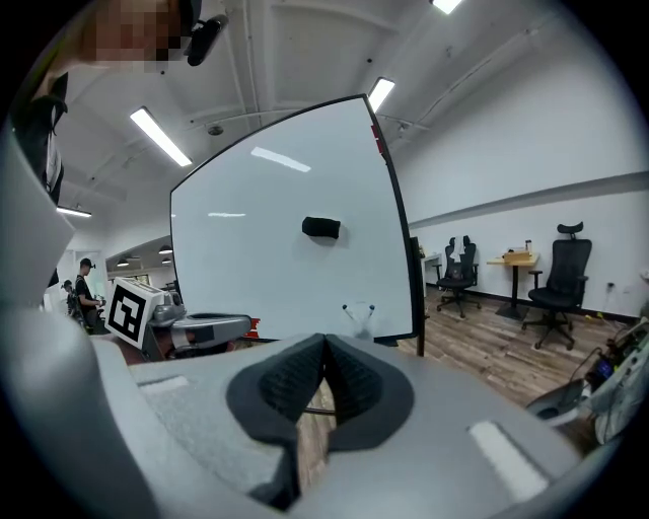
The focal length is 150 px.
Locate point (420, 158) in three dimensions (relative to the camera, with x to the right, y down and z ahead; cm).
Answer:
(190.5, -205.0, 247.8)

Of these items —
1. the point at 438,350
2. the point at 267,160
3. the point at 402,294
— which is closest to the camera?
the point at 402,294

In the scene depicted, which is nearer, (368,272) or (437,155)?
(368,272)

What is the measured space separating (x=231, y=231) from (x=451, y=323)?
2.419m

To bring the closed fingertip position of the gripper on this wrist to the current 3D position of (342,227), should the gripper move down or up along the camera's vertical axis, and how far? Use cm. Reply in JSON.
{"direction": "up", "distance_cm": 15.5}

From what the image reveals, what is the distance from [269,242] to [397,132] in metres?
3.349

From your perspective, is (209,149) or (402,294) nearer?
(402,294)

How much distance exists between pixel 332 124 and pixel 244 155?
382 mm

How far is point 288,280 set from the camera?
1.744 ft

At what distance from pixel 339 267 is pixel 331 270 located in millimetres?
29

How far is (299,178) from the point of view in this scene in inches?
19.38

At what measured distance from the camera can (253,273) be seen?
56.4 centimetres

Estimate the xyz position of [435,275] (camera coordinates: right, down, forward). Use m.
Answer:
(2.235, 0.318, 2.735)

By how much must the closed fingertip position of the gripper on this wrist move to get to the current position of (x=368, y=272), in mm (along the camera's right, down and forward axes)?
(140, -14, 362)

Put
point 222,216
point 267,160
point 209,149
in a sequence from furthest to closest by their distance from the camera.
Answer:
point 209,149 → point 222,216 → point 267,160

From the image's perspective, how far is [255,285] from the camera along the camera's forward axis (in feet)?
1.860

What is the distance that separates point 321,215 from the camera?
48.6 cm

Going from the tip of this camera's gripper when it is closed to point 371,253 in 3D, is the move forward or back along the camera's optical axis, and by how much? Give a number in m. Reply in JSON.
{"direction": "forward", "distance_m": 0.356}

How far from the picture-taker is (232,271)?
1.930 feet

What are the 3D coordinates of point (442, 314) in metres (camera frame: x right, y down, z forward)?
(1.673, 0.792, 1.819)

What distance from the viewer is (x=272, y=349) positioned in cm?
7.9

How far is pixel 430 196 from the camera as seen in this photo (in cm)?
249.8

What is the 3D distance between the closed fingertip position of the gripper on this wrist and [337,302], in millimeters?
404

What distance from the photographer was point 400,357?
70 mm

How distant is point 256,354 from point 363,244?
437mm

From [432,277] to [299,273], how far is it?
326.2 centimetres
